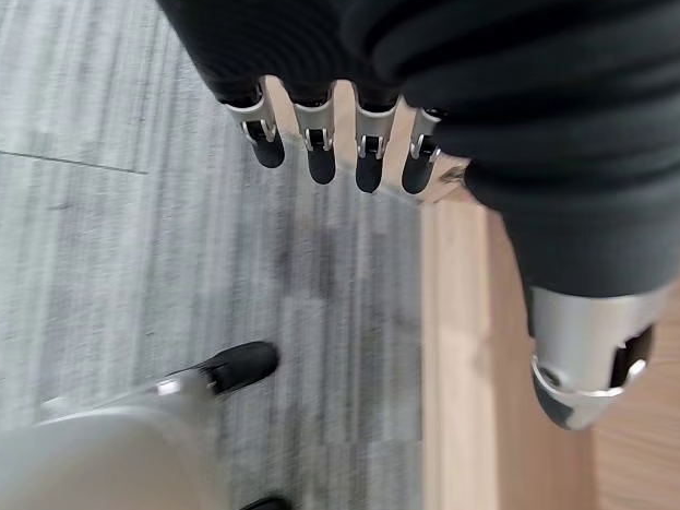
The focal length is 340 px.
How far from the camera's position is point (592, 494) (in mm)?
588

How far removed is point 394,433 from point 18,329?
599 mm

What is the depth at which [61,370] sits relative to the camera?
478mm

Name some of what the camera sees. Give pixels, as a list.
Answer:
- grey carpet (153,234)

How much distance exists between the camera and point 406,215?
692 mm

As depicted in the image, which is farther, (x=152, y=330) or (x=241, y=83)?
(x=152, y=330)

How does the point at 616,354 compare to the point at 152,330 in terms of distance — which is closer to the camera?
the point at 616,354

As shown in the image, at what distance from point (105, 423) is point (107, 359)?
0.37 meters

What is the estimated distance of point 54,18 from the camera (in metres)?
0.56

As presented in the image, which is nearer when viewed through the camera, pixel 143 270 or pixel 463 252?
pixel 143 270

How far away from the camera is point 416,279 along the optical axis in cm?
67.2

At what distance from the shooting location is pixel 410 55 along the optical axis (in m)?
0.05

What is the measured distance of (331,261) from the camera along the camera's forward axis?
627 mm

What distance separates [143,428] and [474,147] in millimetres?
237

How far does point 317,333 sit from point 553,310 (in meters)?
0.53

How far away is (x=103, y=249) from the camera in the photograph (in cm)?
52.2

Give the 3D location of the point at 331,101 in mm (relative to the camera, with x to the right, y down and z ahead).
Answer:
(-3, -63, 145)

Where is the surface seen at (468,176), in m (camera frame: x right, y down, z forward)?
(0.030, -0.018, 0.080)
